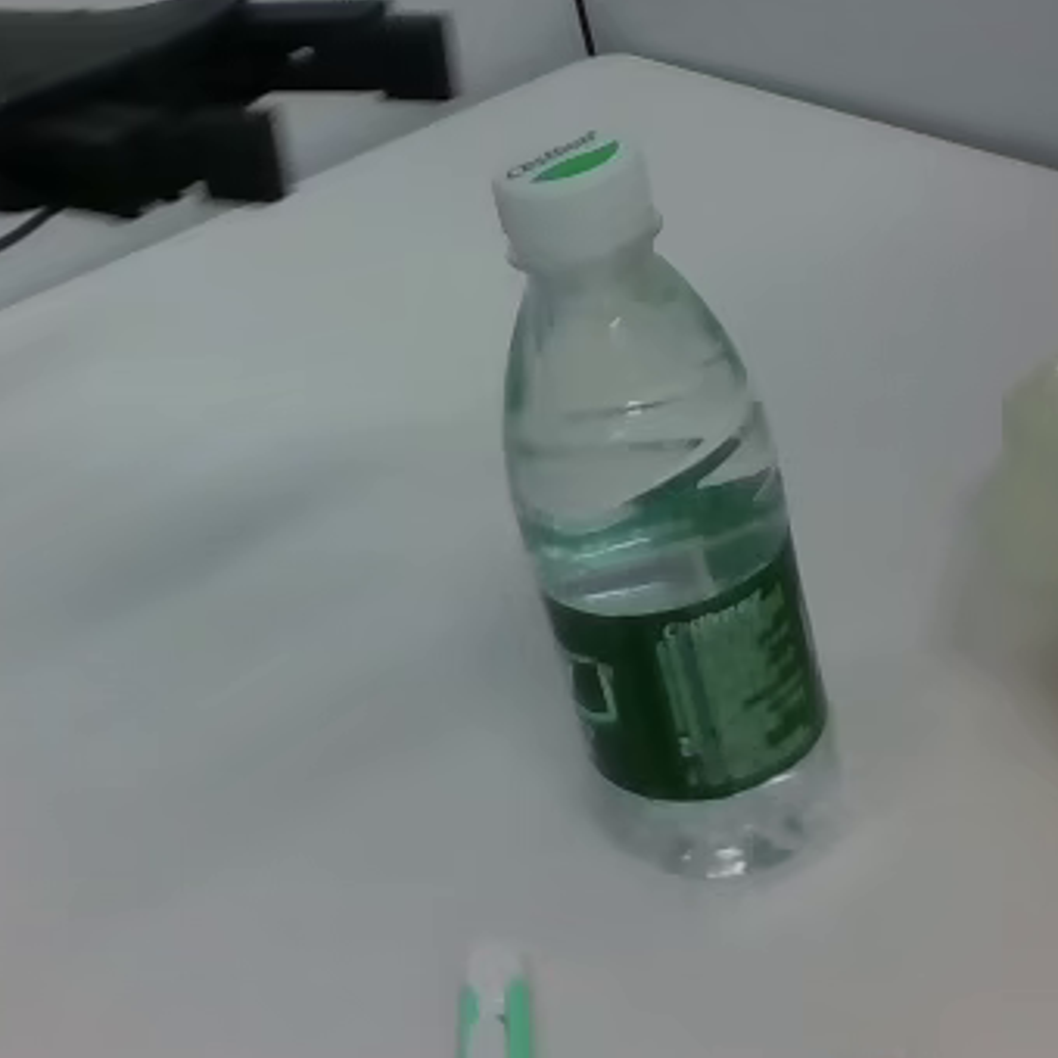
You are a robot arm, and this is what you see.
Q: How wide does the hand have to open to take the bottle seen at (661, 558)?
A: 2.3 in
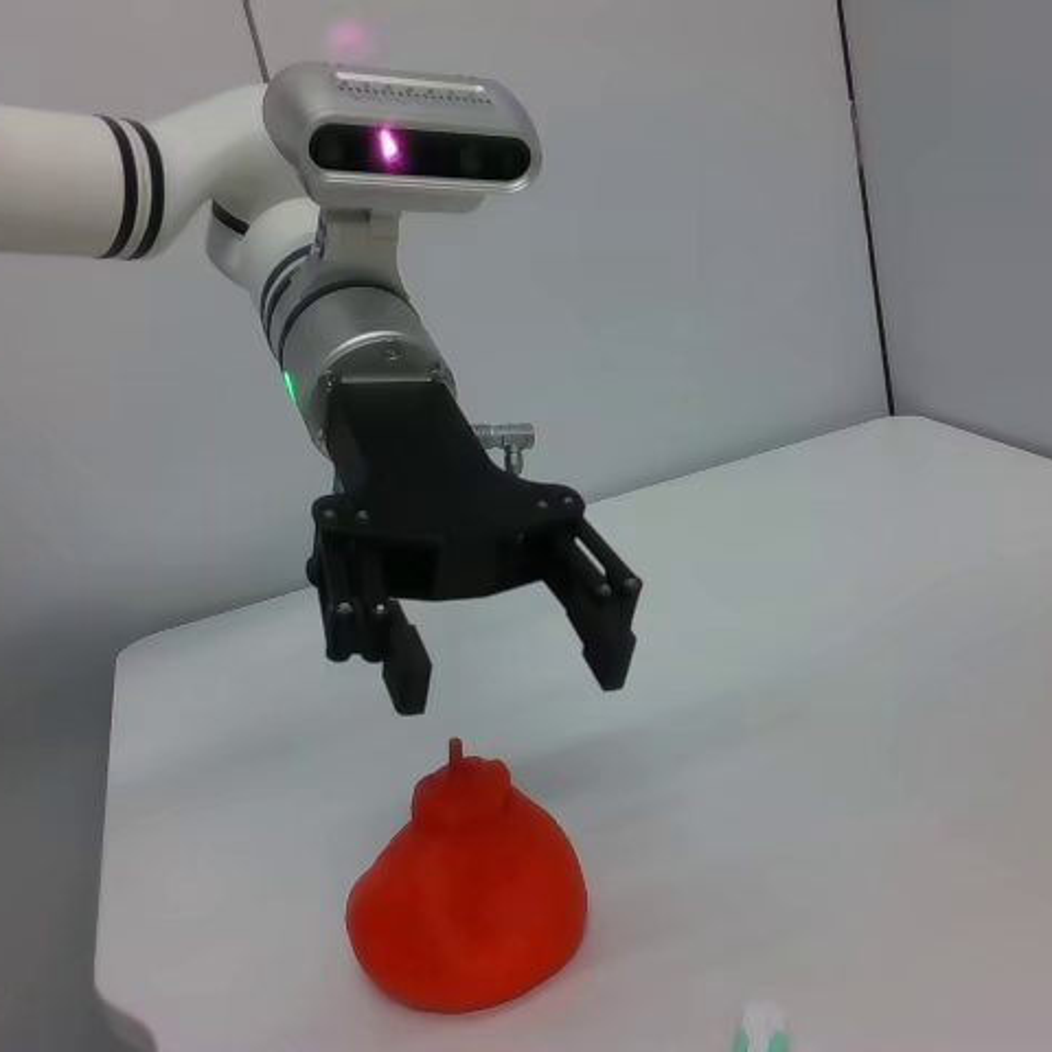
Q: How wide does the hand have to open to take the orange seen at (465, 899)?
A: 2.9 in
